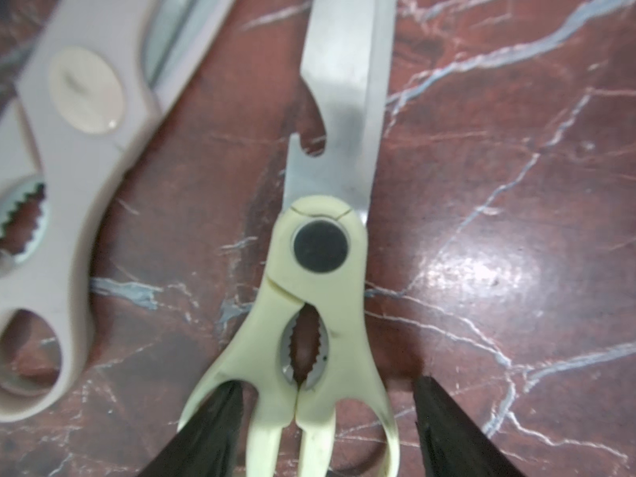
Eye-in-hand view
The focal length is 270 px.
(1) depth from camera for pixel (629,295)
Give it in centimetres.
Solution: ~8.1 centimetres
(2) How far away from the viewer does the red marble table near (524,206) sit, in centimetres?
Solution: ~7.3 centimetres
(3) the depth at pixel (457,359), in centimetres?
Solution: ~9.3 centimetres
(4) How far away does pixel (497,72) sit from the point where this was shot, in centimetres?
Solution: ~6.3 centimetres
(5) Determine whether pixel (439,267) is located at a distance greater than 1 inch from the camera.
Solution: yes
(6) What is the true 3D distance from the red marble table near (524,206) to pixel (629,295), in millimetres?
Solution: ~48 millimetres
